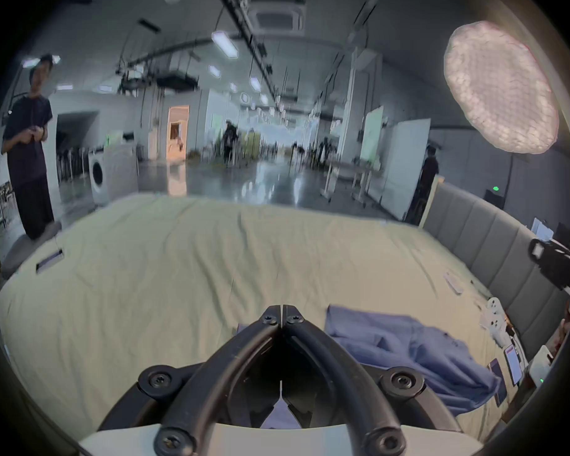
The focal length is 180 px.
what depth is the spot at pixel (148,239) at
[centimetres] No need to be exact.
Approx. 48 cm.
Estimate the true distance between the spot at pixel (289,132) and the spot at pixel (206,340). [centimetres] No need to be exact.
Approx. 725 cm.
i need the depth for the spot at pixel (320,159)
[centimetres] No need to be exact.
Approx. 662 cm.
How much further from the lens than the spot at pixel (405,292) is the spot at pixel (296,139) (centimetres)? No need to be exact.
Approx. 599 cm.
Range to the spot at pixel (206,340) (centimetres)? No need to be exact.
Approx. 25 cm.
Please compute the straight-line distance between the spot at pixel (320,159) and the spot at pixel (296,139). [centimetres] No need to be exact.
Approx. 122 cm.
